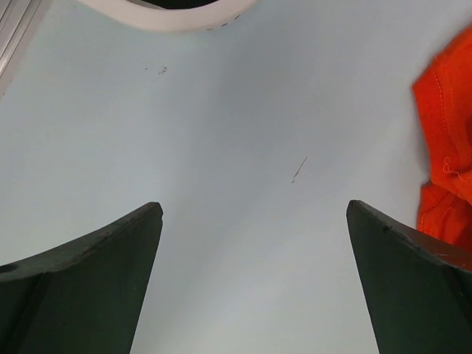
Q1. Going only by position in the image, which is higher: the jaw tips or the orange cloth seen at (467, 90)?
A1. the orange cloth seen at (467, 90)

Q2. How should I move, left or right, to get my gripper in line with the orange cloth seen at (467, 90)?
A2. right

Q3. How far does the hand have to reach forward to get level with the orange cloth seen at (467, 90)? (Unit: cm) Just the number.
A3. 13.0

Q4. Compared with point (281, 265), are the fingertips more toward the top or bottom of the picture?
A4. top

